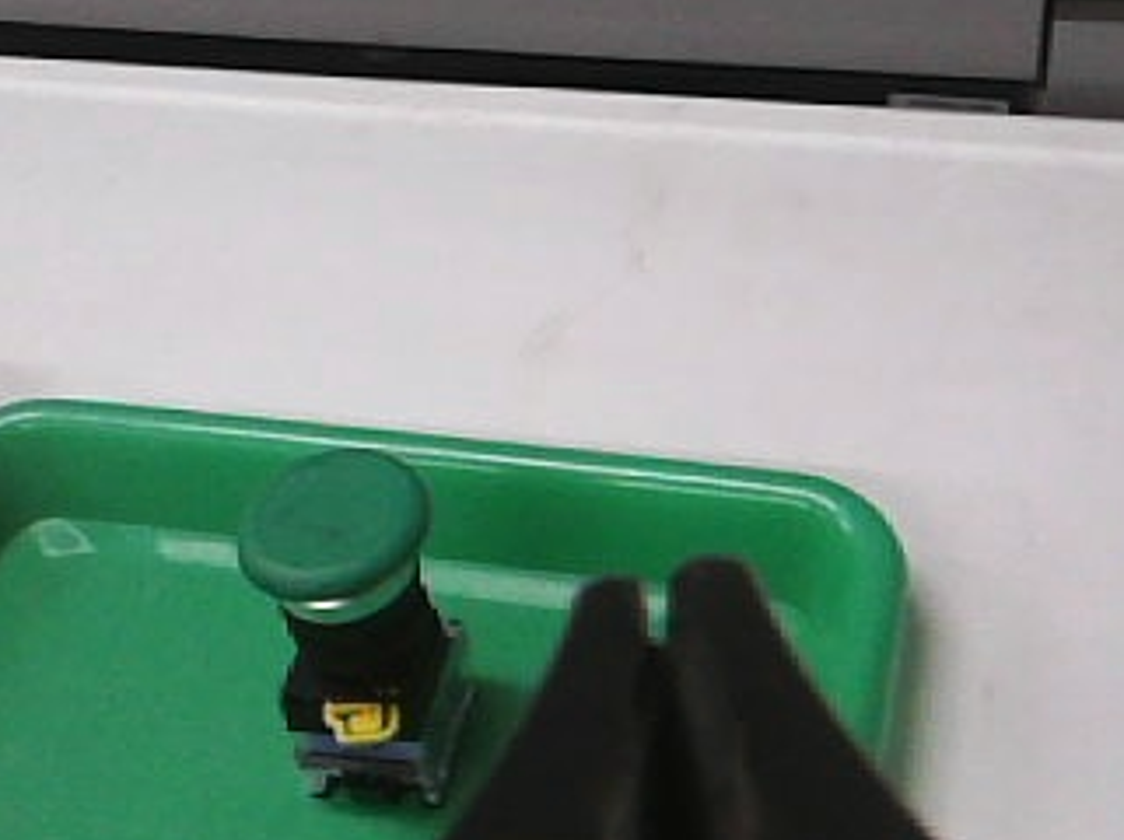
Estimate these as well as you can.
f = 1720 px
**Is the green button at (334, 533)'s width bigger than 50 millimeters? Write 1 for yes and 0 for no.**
0

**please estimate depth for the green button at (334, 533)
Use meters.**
Somewhere near 0.339 meters.

